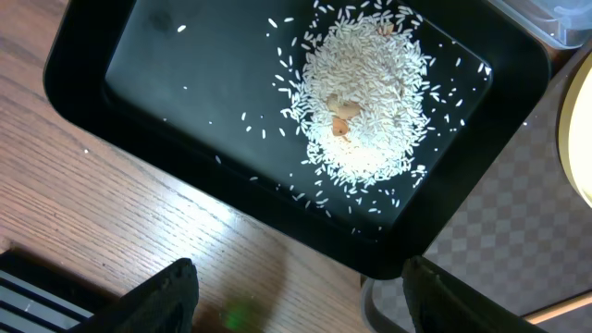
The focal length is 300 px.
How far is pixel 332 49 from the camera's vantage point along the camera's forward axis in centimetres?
21.0

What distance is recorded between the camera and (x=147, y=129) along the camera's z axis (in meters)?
0.221

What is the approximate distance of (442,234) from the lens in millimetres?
253

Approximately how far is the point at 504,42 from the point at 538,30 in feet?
0.131

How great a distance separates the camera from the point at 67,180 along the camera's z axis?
0.235m

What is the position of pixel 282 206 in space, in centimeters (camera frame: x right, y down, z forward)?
(-1.3, 3.1, 23.5)

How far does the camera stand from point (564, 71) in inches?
8.59

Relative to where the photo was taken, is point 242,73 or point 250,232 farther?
point 250,232

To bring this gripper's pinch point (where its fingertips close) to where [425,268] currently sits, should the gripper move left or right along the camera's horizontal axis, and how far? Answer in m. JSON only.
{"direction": "right", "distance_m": 0.037}

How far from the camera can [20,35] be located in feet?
0.678

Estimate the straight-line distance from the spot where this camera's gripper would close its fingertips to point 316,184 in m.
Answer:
0.145

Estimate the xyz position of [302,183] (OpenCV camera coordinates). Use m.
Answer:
(0.003, 0.013, 0.237)

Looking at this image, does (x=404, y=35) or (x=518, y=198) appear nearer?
(x=404, y=35)

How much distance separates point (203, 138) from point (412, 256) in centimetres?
17.8

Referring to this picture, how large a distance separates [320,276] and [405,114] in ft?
0.503

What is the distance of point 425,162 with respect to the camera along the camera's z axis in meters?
0.236

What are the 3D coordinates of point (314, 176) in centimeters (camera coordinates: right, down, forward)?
(1.3, 0.7, 23.6)

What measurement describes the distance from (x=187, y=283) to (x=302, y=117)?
0.503ft

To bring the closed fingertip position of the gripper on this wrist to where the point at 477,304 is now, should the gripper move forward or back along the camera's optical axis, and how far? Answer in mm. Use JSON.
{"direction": "back", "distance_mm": 32}

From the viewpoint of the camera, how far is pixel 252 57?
0.212 meters

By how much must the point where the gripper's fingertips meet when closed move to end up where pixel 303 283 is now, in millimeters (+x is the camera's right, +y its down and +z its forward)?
(6, 69, 170)

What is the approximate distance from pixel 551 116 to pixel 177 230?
311 mm

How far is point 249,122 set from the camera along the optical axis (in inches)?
8.80

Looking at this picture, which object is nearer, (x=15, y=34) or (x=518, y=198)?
(x=15, y=34)

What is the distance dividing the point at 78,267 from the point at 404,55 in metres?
0.315
